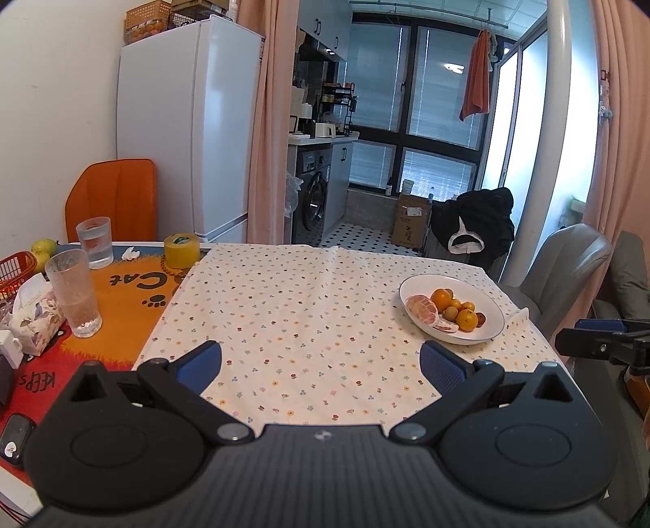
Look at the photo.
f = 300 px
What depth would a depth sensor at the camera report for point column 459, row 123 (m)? 2.42
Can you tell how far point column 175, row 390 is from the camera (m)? 0.07
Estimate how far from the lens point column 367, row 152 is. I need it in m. 2.88
